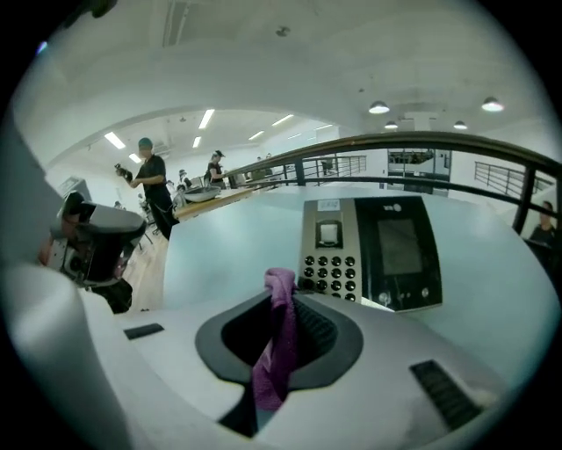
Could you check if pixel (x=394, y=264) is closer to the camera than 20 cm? yes
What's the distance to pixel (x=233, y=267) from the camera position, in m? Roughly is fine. Roughly 0.24 m.
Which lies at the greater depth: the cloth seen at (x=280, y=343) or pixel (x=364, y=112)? Pixel (x=364, y=112), I'd say.
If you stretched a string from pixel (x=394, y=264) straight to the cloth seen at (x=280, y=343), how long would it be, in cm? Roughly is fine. Looks like 13 cm.
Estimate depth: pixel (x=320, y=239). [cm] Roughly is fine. It's roughly 14 cm from the lens.
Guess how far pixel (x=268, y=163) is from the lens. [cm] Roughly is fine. That's 126 cm.
